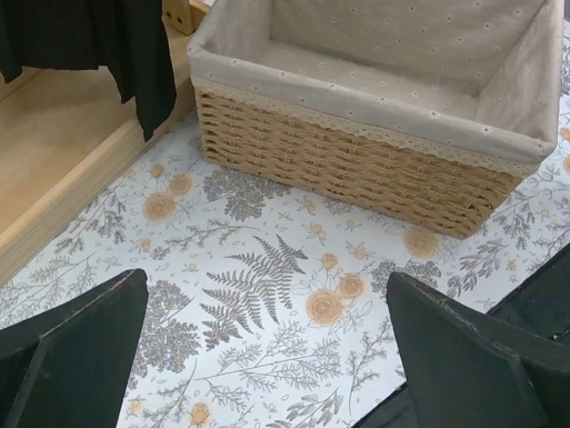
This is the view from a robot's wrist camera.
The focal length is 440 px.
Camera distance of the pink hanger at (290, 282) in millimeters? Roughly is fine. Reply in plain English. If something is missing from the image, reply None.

None

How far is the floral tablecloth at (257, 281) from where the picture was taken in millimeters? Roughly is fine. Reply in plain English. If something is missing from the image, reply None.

Maybe 502 mm.

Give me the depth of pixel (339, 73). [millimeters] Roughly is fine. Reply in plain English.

Estimated at 648 mm.

